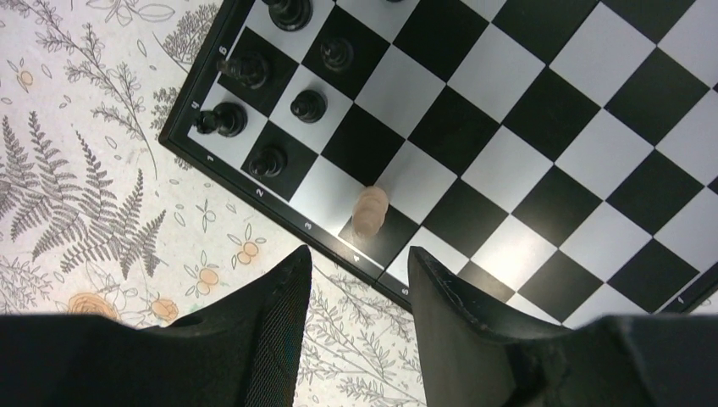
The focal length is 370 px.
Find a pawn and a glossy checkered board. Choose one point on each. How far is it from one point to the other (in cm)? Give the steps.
Pawn: at (372, 203), depth ≈ 17.1 cm
Glossy checkered board: at (521, 112), depth ≈ 17.1 cm
Gap across the image ≈ 8.2 cm
Depth gap = 17.1 - 17.1 = 0.0 cm
Distance = √(gap across the image² + depth gap²) = √(8.2² + 0.0²) = 8.2 cm
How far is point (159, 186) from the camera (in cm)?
22.2
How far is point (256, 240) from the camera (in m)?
0.22
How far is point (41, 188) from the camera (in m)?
0.23
